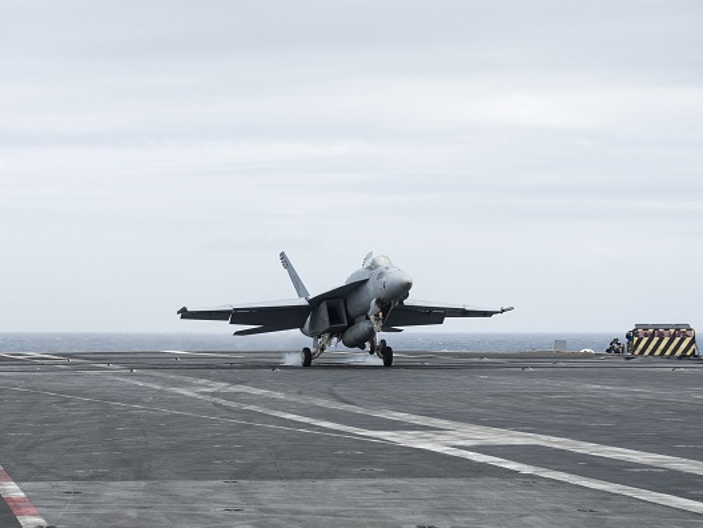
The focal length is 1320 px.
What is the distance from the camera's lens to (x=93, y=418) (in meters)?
25.0

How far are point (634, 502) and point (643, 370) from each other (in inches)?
1571

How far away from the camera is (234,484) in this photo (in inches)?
585

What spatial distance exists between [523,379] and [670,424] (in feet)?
60.5

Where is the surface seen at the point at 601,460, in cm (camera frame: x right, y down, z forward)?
(327, 261, 1801)

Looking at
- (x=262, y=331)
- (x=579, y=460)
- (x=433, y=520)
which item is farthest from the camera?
(x=262, y=331)

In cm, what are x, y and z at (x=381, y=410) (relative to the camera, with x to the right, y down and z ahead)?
(60, 302, 2764)

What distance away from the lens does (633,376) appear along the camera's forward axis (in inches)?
1804

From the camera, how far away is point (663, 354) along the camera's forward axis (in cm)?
7544

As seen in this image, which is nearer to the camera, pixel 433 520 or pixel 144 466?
pixel 433 520

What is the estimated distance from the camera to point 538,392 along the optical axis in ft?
115

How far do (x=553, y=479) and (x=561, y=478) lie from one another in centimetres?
18

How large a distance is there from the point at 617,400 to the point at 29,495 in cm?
2063

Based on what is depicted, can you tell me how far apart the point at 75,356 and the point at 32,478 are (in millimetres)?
59831

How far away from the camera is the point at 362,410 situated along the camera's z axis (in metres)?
27.6

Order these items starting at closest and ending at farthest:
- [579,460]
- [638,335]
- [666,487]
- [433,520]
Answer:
[433,520] → [666,487] → [579,460] → [638,335]

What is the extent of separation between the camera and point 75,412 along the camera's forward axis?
26.4m

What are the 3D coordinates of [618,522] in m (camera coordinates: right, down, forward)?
(2.39, 2.34, 12.34)

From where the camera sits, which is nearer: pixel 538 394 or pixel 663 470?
pixel 663 470

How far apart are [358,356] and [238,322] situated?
15363 millimetres

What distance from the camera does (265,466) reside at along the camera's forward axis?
55.5 feet

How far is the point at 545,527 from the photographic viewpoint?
11.9 metres
